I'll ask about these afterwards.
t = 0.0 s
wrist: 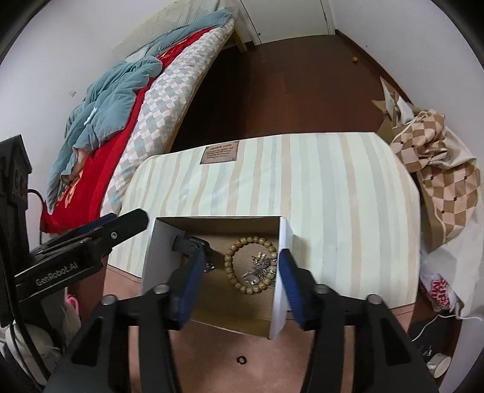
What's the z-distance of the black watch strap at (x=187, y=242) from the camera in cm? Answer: approximately 22.8 centimetres
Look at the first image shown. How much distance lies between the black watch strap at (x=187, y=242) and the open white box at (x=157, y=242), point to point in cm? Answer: approximately 5.3 centimetres
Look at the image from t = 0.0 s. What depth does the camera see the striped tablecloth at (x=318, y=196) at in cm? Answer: approximately 24.1 centimetres
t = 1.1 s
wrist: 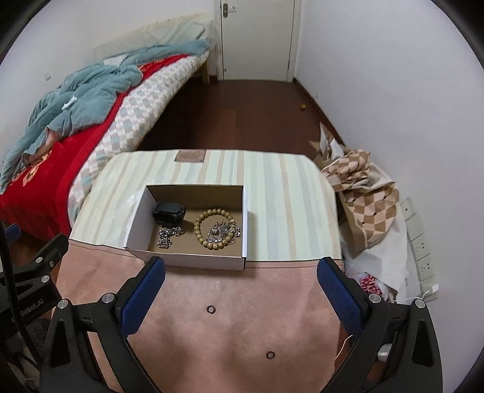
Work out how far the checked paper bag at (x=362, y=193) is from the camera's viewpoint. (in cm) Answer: approximately 67.0 centimetres
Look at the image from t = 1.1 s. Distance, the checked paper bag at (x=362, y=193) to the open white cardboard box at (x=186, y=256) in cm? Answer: approximately 74.0 centimetres
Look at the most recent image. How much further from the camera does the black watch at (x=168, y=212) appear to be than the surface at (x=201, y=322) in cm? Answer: approximately 4.9 centimetres
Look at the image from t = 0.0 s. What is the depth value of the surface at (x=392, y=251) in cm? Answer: approximately 17.3 centimetres
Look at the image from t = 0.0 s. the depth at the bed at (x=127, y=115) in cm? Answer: approximately 51.9 centimetres
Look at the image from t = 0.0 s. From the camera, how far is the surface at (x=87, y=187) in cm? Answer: approximately 44.7 centimetres
